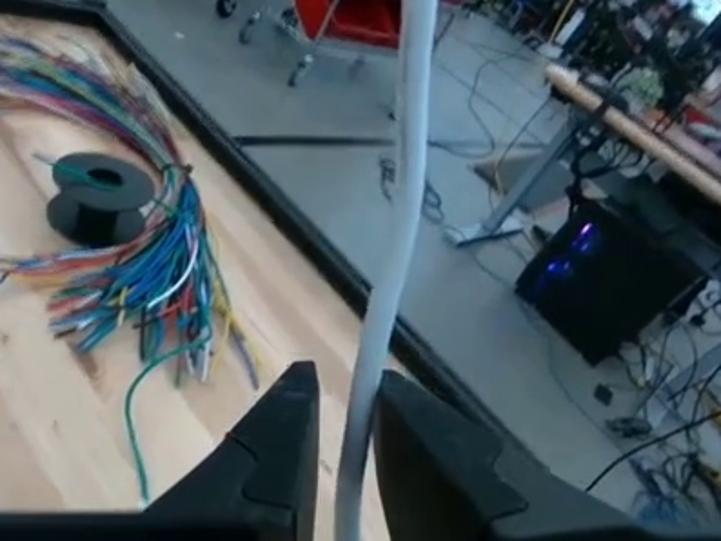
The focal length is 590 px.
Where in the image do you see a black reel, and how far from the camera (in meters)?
(100,196), 0.365 meters

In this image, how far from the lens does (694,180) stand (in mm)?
1993

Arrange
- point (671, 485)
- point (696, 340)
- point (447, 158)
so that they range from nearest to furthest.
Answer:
point (671, 485), point (696, 340), point (447, 158)

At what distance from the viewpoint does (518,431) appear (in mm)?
1808

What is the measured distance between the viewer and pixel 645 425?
2.164 m

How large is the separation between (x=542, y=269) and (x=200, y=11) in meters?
2.245

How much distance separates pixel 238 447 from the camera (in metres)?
0.070

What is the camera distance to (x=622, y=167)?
2403 millimetres

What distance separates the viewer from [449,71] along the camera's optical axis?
14.176 feet

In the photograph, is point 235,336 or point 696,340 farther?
point 696,340

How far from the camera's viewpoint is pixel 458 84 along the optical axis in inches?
173.08

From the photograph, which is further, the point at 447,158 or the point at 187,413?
the point at 447,158

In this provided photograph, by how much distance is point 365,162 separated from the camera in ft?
8.976

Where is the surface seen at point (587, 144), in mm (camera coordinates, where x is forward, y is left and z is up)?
(2414, -874, 490)

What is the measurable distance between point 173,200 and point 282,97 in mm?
2547

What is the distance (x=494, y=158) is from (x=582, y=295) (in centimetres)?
142.6

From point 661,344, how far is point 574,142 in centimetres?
88.8

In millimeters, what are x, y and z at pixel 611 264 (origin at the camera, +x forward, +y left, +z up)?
(2297, -921, 21)

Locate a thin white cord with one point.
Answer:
(407, 108)
